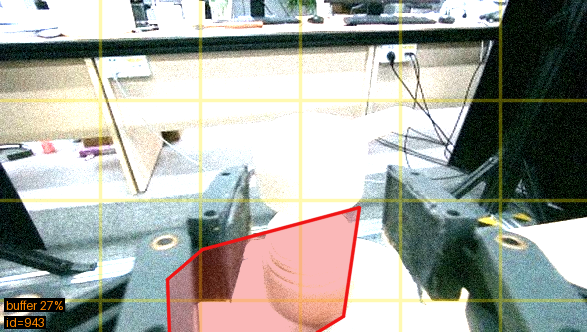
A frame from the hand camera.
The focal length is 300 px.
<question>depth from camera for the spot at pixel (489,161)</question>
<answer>1.26 meters</answer>
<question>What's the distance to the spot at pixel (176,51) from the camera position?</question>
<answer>0.76 meters</answer>
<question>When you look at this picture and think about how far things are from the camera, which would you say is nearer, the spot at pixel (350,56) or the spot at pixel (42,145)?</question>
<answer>the spot at pixel (350,56)</answer>
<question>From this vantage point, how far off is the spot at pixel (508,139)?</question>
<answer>1.18 meters</answer>
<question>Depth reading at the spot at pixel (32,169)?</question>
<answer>1.71 meters</answer>
